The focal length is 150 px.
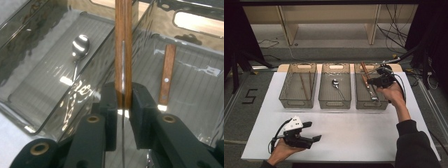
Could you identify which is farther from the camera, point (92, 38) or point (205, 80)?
point (92, 38)

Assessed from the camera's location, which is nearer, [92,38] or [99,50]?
[99,50]

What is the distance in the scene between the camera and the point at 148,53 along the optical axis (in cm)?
28.1

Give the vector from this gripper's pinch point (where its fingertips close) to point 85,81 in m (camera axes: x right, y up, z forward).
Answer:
(-0.043, 0.010, 0.098)

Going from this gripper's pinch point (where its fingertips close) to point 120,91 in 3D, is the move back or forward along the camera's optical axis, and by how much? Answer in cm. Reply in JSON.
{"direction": "back", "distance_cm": 1.9}

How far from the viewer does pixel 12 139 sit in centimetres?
24.8

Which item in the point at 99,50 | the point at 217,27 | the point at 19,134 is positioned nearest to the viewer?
the point at 99,50

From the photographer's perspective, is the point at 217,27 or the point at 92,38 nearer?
the point at 217,27

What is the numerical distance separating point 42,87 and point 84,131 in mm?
252

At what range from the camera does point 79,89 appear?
0.671 ft

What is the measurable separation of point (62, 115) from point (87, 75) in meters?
0.062

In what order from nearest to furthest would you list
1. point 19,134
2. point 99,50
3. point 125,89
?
point 125,89 → point 99,50 → point 19,134

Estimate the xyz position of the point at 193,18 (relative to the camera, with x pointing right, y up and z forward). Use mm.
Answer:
(125, 101, 234)

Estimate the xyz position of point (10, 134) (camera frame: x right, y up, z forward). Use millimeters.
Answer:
(-172, -85, 253)

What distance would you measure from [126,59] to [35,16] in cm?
25.3

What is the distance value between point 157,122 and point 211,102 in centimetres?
20.2

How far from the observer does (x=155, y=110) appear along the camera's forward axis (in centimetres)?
7.5

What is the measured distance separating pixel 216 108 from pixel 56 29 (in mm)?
322

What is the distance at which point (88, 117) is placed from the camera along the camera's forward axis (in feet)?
0.233

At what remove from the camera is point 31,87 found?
0.286 metres

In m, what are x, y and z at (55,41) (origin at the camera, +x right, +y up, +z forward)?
(-0.123, 0.093, 0.330)

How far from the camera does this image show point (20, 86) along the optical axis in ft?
0.956

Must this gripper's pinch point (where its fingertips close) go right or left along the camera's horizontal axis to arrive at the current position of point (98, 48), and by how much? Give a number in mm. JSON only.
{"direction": "left", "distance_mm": 25}

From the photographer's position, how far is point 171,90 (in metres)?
0.244

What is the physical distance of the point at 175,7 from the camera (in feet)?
0.775

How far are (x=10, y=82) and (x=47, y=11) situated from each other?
0.490 feet

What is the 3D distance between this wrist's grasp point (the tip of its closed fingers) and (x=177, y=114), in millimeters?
150
